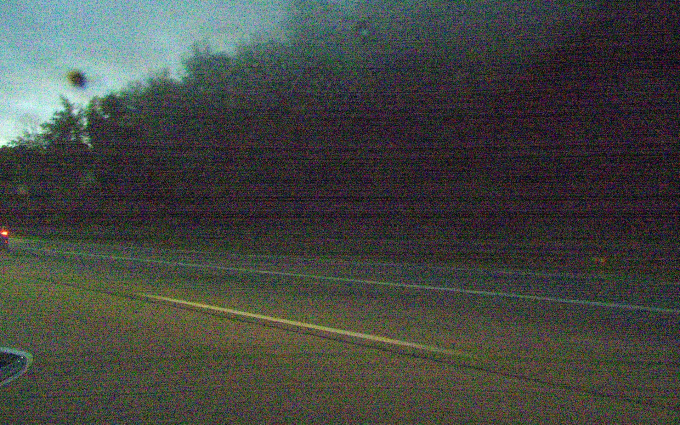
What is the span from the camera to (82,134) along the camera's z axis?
68193 millimetres

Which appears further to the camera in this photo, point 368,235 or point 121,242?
point 121,242

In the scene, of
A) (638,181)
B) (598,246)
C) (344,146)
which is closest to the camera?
(598,246)

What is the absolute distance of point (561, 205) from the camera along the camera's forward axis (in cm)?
2001

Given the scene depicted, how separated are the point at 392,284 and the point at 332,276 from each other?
1977 mm

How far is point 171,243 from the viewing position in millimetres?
21318

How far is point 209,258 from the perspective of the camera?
1494 centimetres

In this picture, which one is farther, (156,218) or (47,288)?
(156,218)

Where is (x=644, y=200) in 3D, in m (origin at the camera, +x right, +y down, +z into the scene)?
(14.84, -0.87, 16.99)

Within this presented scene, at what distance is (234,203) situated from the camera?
30635 millimetres

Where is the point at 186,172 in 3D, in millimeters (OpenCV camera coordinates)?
(-16984, -4941, 38401)

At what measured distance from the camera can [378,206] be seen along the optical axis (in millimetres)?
24653

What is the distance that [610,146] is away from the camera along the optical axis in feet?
71.1

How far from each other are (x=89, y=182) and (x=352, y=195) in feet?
145

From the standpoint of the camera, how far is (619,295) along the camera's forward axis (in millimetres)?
7257

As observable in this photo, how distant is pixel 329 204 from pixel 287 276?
18.7 m

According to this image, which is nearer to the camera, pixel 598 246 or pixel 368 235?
pixel 598 246

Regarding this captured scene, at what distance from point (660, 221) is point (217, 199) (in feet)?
102

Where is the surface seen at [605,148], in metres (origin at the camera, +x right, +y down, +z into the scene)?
(14.28, -3.64, 18.75)

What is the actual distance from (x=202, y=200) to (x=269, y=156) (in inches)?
300

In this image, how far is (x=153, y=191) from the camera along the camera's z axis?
44.8 meters

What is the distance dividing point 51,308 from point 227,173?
29.5m

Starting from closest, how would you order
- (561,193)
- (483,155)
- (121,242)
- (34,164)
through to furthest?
(561,193) → (121,242) → (483,155) → (34,164)
